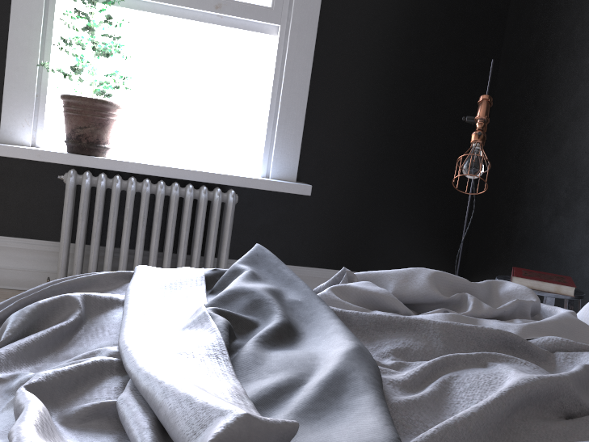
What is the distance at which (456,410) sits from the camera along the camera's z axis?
4.60ft

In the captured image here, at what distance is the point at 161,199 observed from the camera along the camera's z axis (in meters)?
4.37

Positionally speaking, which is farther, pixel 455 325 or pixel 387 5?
pixel 387 5

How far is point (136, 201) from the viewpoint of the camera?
4.72 m

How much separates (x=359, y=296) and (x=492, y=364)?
56cm

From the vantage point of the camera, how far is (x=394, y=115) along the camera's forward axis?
16.4 ft

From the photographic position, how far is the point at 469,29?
16.5 feet

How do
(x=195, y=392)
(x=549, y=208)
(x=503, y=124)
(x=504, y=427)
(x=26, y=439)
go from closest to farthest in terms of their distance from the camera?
(x=26, y=439), (x=195, y=392), (x=504, y=427), (x=549, y=208), (x=503, y=124)

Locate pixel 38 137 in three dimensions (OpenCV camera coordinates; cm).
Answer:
(-156, -51, 444)

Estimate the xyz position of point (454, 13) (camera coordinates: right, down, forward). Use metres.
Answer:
(1.12, -1.45, 5.00)

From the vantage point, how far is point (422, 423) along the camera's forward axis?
1316mm

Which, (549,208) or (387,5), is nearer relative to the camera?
(549,208)

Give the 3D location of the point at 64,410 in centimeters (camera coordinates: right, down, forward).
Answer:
(-38, 31, 119)

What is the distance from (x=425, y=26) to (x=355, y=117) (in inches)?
31.6

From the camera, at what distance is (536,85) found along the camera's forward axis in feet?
15.1

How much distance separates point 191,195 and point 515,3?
263 cm

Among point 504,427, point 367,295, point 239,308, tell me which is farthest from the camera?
point 367,295

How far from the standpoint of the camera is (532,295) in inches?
88.7

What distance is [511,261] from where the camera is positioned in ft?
15.2

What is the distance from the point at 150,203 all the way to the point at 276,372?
3532mm

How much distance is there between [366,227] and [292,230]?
0.54 metres

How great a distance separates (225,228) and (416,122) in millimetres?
1590

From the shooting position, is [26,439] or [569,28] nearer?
[26,439]
